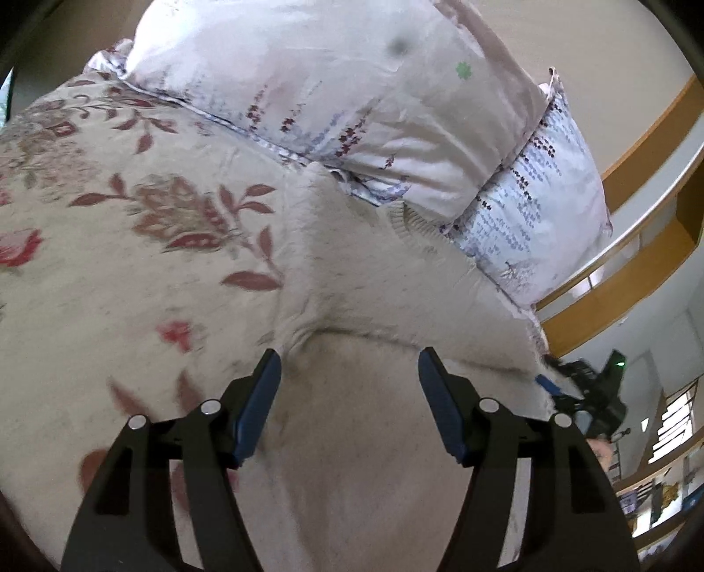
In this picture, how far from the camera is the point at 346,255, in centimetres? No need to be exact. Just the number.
23

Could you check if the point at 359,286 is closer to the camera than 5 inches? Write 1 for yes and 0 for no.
0

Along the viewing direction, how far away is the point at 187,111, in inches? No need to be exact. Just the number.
8

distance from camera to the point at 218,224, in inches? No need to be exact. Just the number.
7

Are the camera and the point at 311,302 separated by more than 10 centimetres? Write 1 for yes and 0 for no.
1

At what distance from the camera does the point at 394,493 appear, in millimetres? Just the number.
138

